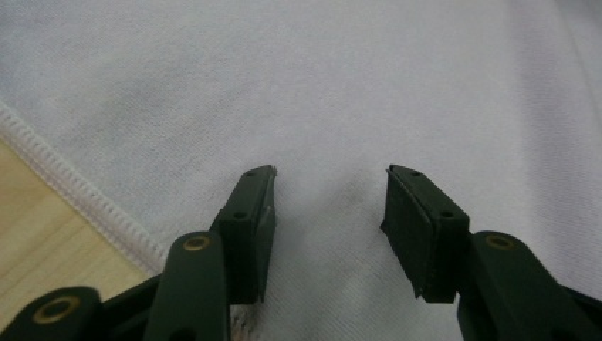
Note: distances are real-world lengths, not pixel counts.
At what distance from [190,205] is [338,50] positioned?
0.394ft

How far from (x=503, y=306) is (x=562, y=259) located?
0.378 feet

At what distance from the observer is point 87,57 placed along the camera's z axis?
123mm

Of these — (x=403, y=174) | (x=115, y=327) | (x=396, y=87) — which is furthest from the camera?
(x=396, y=87)

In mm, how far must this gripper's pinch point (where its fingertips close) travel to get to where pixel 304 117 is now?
44

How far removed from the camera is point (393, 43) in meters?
0.180

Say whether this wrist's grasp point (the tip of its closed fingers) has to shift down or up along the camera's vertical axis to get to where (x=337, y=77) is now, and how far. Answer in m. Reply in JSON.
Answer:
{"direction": "up", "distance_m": 0.057}

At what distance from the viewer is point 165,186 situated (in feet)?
0.324

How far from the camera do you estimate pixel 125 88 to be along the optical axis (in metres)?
0.117

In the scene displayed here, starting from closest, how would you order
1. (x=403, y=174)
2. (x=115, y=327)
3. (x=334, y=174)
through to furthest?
(x=115, y=327), (x=403, y=174), (x=334, y=174)

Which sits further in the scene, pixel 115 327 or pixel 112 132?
pixel 112 132

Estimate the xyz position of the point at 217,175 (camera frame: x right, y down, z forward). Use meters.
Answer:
(-0.029, 0.002, 0.108)

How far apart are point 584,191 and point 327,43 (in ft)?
0.489

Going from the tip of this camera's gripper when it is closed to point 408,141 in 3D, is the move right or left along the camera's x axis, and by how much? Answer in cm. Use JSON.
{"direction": "right", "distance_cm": 4.3}

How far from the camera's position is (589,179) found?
152 mm

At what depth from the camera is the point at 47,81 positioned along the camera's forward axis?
11.5 cm

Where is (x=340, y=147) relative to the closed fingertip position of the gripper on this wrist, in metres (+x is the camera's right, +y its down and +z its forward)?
(0.008, -0.018, 0.023)

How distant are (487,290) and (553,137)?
0.503 ft

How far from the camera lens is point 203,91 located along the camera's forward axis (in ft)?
0.432

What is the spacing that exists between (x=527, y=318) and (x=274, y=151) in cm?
9.4

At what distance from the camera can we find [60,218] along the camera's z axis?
0.110 m

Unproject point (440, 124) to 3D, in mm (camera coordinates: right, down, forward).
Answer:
(73, -24, 161)

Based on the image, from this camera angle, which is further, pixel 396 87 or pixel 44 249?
pixel 396 87

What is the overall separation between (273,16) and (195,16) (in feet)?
0.142

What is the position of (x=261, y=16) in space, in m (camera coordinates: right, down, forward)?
(-0.022, -0.087, 0.174)

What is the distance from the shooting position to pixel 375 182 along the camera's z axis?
0.427 feet

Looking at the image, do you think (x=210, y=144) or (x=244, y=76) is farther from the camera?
(x=244, y=76)
